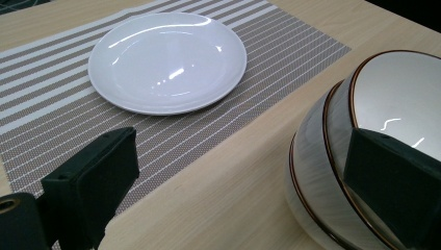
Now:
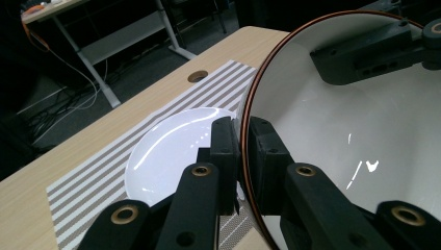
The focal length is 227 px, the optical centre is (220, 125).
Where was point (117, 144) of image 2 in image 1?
[78, 32]
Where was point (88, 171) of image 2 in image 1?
[37, 54]
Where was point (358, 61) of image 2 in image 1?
moved
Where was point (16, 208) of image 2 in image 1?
out of view
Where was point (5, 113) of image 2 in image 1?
out of view
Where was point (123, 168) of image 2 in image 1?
[85, 58]
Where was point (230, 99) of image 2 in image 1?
[221, 15]
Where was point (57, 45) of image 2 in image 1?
out of view
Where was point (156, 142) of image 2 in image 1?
[132, 37]
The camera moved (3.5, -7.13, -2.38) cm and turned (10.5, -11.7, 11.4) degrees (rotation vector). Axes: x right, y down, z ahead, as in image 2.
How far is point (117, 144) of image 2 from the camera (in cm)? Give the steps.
In image 1: (78, 32)
Lens distortion: small
Without the rotation = (78, 32) rotated by (-10.5, 11.7, -11.4) degrees = (131, 105)
Disparity in y = 105 − 144 = -39 px
Pixels from centre = 105 − 125 = -20 px
Depth = (focal length × move down − pixels from centre × move ahead) ÷ disparity = (227 × (-7.13) − (-20) × (-2.38)) ÷ (-39) = (-1618.51 − 47.6) ÷ (-39) = -1666.11 ÷ (-39) = 42.7 cm
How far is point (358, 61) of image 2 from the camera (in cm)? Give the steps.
In image 1: it moved, so can't triangulate
Depth ≈ 9.3 cm
